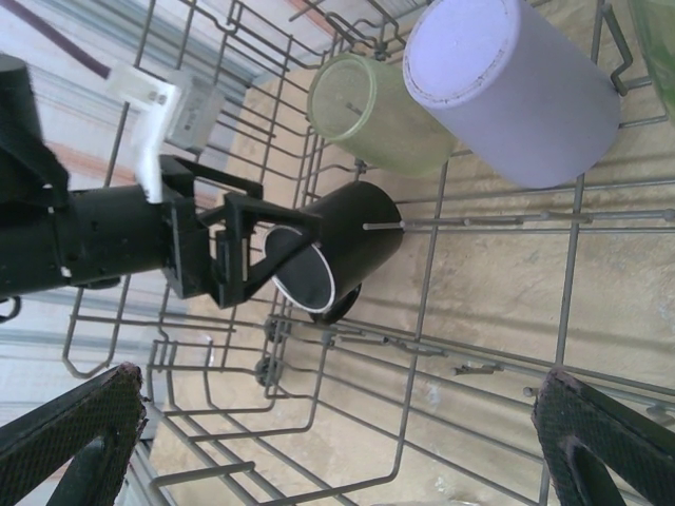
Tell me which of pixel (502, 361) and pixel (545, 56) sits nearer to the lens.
Pixel (545, 56)

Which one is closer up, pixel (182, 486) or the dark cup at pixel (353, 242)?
The dark cup at pixel (353, 242)

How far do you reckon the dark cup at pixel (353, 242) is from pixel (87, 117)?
Approx. 59.9 centimeters

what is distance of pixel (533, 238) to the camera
Approx. 32.1 centimeters

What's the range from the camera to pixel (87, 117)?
Approx. 68.6 centimeters

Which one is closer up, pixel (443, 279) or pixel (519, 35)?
Pixel (519, 35)

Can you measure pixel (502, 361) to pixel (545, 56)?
Approx. 21.7 centimeters

